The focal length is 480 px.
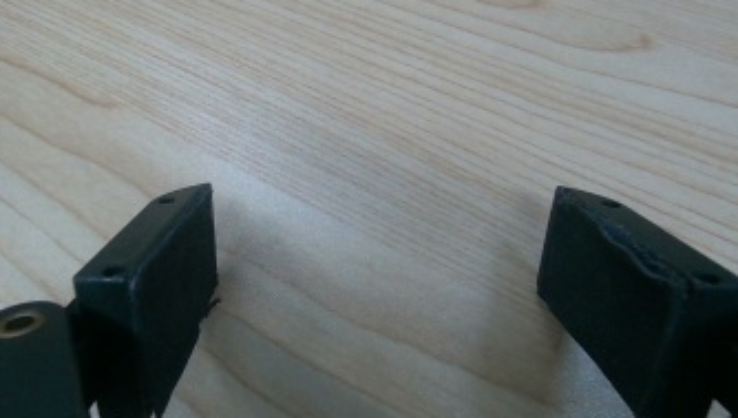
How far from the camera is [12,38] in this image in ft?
0.437

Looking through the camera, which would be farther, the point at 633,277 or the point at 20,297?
the point at 20,297

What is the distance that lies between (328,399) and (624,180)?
0.088m

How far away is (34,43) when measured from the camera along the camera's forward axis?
13.3 centimetres

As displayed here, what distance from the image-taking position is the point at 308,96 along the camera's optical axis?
0.129 m

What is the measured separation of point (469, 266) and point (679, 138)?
0.068 metres

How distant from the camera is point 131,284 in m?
0.058

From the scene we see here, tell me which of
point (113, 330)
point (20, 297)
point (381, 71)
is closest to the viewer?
point (113, 330)

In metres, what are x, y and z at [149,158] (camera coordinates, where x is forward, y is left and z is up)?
(0.118, 0.056, 0.013)

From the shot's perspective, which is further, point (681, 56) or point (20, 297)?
point (681, 56)

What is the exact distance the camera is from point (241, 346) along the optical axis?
0.325 feet

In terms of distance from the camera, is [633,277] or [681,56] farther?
[681,56]

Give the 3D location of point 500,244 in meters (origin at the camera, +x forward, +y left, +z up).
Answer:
(0.113, -0.030, -0.008)

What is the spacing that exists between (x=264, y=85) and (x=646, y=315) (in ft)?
0.337

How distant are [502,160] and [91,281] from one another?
0.318 ft

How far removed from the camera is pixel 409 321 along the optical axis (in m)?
0.104

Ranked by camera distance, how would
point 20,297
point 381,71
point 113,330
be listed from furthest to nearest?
1. point 381,71
2. point 20,297
3. point 113,330

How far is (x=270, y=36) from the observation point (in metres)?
0.138

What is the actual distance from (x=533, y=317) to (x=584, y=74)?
7.3 cm

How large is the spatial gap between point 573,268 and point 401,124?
0.058 meters

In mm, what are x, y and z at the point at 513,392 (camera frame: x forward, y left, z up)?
(99, -29, -36)

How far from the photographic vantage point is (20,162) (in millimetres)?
115

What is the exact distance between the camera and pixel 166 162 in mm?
117
